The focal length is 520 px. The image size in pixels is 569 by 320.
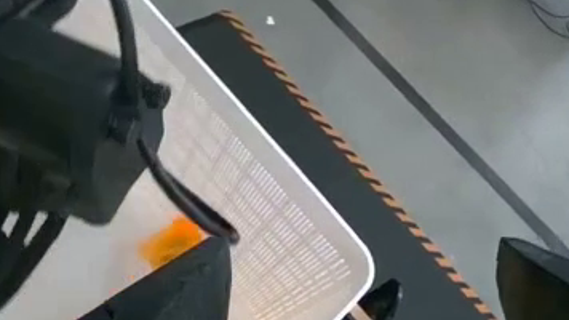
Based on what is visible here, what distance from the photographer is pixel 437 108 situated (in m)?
2.107

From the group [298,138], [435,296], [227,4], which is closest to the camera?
[435,296]

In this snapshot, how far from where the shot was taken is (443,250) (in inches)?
68.55

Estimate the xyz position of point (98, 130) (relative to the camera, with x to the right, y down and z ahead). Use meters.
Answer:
(-0.078, -0.012, 0.225)

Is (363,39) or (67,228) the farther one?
(363,39)

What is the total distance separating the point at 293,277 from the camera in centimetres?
44.6

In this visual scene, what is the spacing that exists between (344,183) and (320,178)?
0.268 feet

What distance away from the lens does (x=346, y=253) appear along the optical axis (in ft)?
1.240

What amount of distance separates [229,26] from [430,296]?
1175 millimetres

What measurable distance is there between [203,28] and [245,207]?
1540mm

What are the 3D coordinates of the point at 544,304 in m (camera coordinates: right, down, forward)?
(0.044, 0.024, 0.084)

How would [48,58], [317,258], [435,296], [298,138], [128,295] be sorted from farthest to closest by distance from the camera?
[298,138], [435,296], [317,258], [48,58], [128,295]

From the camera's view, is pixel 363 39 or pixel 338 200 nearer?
pixel 338 200

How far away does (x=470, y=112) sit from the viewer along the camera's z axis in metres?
2.156

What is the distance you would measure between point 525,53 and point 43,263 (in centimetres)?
254.4

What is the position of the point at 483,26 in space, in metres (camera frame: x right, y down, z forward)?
(0.990, -0.662, 2.512)

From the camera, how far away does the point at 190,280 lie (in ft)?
0.276

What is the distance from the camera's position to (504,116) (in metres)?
2.214

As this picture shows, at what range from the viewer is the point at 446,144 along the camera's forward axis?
201.5 centimetres

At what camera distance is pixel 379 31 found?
223.6cm

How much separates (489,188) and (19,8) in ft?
6.440

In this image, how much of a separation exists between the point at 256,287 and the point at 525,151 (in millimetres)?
1953

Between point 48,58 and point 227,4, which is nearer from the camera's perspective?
point 48,58
